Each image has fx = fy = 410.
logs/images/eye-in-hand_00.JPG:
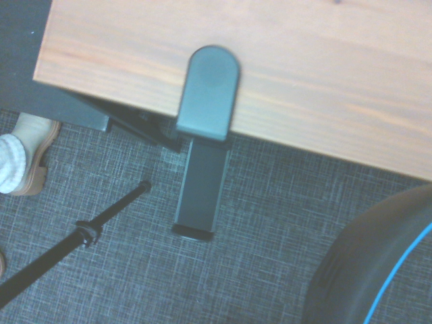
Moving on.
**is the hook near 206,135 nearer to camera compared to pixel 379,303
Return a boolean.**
True

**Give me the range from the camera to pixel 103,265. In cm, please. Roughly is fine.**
105 cm.

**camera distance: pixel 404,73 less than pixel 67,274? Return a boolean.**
True

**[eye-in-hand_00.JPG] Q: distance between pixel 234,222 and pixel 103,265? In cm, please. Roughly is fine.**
35 cm.

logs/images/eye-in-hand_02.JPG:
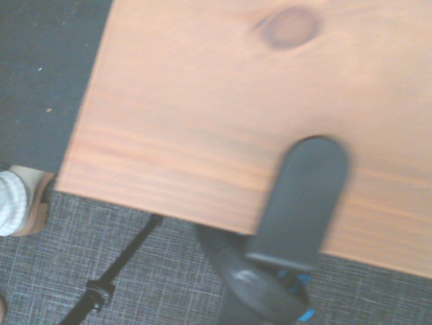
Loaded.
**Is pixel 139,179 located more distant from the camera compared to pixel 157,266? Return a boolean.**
False

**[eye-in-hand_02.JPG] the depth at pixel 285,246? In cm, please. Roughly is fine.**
21 cm.

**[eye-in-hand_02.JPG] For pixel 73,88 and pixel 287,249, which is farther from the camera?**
Pixel 73,88.

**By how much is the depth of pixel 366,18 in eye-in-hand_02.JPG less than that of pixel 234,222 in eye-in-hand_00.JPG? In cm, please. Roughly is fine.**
83 cm.

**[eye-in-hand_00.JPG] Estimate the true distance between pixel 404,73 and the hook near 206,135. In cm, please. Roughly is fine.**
15 cm.

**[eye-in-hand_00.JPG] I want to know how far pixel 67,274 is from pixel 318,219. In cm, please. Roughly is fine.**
65 cm.

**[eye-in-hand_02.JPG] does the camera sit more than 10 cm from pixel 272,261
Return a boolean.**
True

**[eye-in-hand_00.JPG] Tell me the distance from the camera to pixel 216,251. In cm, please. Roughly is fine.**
104 cm.

